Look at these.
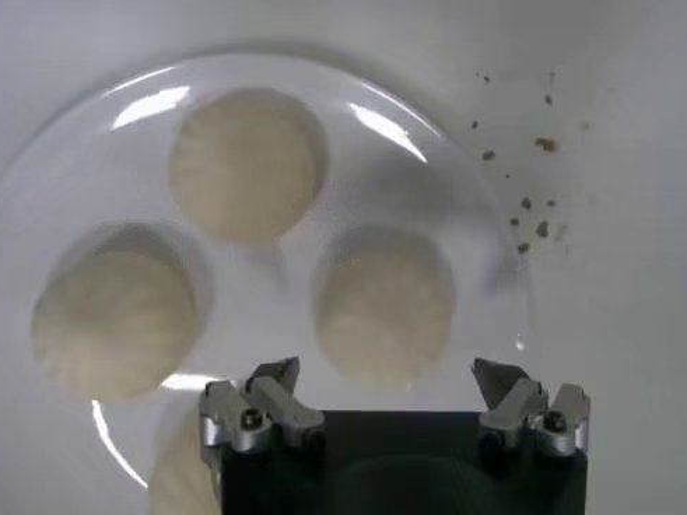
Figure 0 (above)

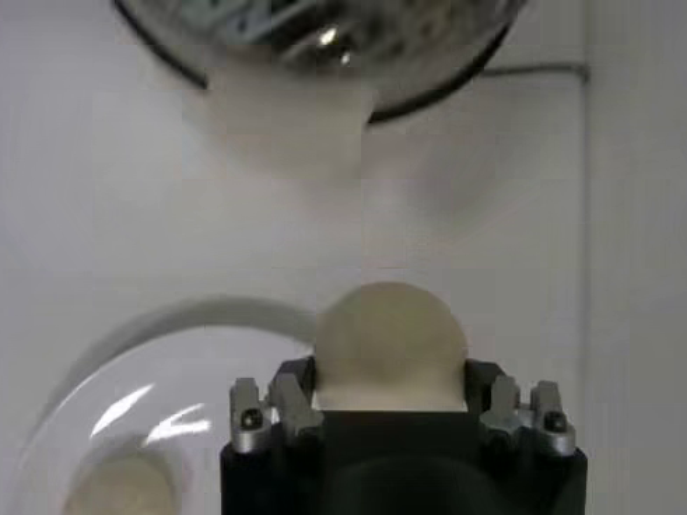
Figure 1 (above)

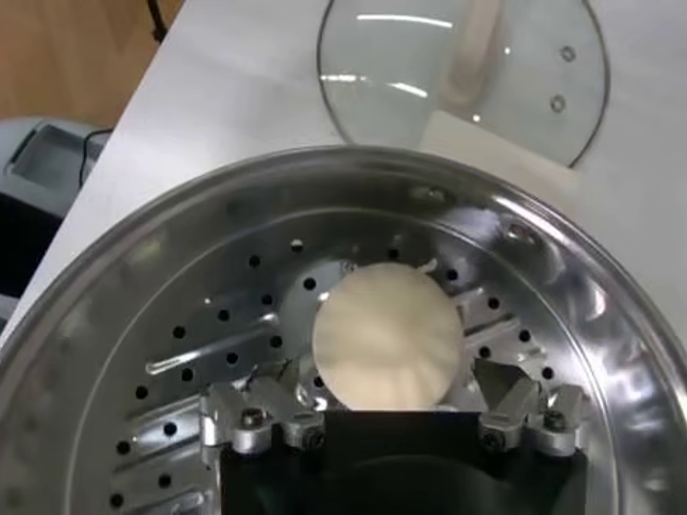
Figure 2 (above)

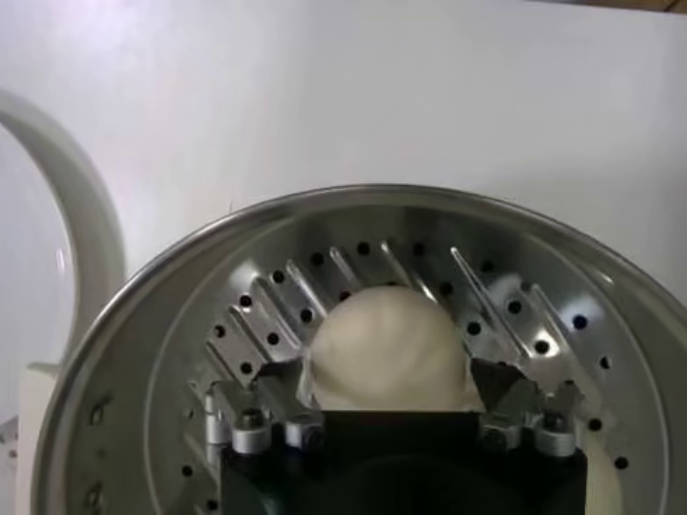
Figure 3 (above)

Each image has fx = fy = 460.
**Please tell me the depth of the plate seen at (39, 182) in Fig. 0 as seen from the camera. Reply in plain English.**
Somewhere near 10.0 in.

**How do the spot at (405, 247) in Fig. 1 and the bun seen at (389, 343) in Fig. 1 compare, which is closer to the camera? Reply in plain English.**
The bun seen at (389, 343) in Fig. 1 is nearer.

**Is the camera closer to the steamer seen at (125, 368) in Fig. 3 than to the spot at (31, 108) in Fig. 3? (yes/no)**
yes

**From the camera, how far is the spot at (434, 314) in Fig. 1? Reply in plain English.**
Its depth is about 8.6 in.

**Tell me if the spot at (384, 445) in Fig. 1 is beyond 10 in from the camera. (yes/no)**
no

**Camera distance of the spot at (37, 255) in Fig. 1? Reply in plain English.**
It's 15.9 in away.

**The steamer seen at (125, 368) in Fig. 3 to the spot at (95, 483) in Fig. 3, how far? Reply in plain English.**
Around 2.2 in, point to point.

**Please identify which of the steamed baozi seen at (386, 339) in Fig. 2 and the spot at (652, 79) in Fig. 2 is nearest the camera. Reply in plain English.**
I'd say the steamed baozi seen at (386, 339) in Fig. 2.

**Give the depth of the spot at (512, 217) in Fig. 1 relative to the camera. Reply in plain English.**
Maybe 17.7 in.

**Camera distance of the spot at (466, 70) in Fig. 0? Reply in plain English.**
Its depth is about 11.5 in.

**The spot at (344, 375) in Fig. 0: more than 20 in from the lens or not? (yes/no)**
no

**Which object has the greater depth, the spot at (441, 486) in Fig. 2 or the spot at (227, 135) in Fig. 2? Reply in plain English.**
the spot at (227, 135) in Fig. 2

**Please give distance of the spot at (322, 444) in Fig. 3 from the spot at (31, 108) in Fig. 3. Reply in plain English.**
It comes to 16.5 in.

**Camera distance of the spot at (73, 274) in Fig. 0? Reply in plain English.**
That's 9.5 in.

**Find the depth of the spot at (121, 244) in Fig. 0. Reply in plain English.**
10.7 in or so.

